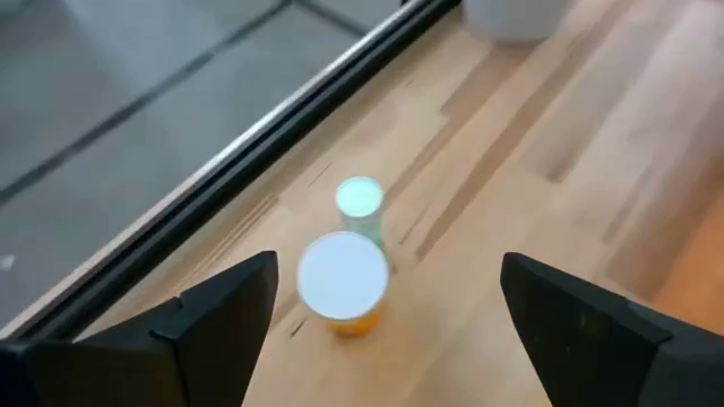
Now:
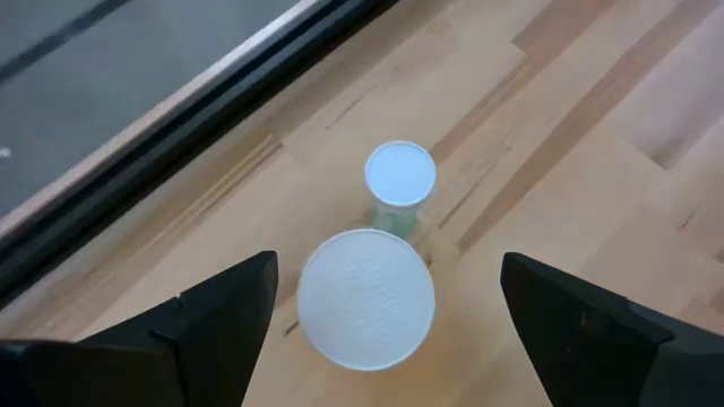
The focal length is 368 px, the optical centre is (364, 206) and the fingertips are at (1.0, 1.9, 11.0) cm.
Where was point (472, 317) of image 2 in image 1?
[431, 306]
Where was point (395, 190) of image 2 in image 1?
[357, 207]
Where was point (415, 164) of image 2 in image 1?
[370, 189]
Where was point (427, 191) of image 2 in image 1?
[377, 205]
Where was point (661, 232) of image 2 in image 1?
[562, 227]
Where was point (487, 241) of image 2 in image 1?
[436, 250]
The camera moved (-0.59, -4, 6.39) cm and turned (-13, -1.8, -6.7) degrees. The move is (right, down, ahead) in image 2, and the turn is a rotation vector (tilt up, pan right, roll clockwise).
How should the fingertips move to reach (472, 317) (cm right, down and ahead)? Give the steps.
Same point in image 1: (431, 306)
Lens distortion: small
Corrected for the turn = (431, 306) rotated by (13, 1.8, 6.7) degrees = (433, 228)
Shift in y = 228 - 317 = -89 px
Pixels from centre = 228 - 206 = 22 px
Depth = (focal length * move down - pixels from centre * move ahead) / shift = (368 * (-4) - 22 * 6.39) / (-89) = (-1472 - 140.58) / (-89) = -1612.58 / (-89) = 18.1 cm
Right of the camera = (x - centre x) * depth / focal length = (472 - 364) * 18.1 / 368 = 5.3 cm
Down from the camera = (y - centre y) * depth / focal length = (317 - 206) * 18.1 / 368 = 5.5 cm
From the fingertips = (right, down, depth) - fingertips = (5.3, 5.5, 18.1) - (1.0, 1.9, 11.0) = (4.3, 3.6, 7.1) cm
Between the fingers? no
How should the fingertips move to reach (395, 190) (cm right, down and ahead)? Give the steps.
Same point in image 1: (357, 207)
Lens distortion: small
Corrected for the turn = (357, 207) rotated by (13, 1.8, 6.7) degrees = (373, 122)
Shift in y = 122 - 190 = -68 px
Pixels from centre = 122 - 206 = -84 px
Depth = (focal length * move down - pixels from centre * move ahead) / shift = (368 * (-4) - (-84) * 6.39) / (-68) = (-1472 - (-536.76)) / (-68) = -935.24 / (-68) = 13.8 cm
Right of the camera = (x - centre x) * depth / focal length = (395 - 364) * 13.8 / 368 = 1.2 cm
Down from the camera = (y - centre y) * depth / focal length = (190 - 206) * 13.8 / 368 = -0.6 cm
From the fingertips = (right, down, depth) - fingertips = (1.2, -0.6, 13.8) - (1.0, 1.9, 11.0) = (0.2, -2.5, 2.8) cm
Between the fingers? no
